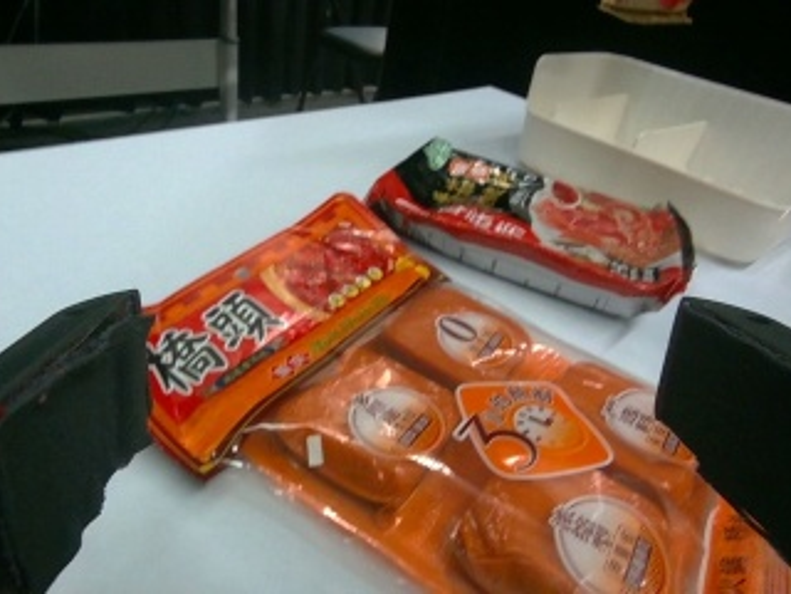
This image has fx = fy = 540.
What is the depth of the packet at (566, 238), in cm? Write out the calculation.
Real size ≈ 19.0 cm
Edges: (376, 182), (691, 275)
Apparent size = √((691 - 376)² + (275 - 182)²) = 328 px
Depth = focal length · real size / apparent size = 540 · 19.0 / 328 = 31.3 cm
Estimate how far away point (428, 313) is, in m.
0.257
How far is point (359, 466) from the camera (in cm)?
18.6
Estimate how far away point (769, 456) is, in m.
0.069
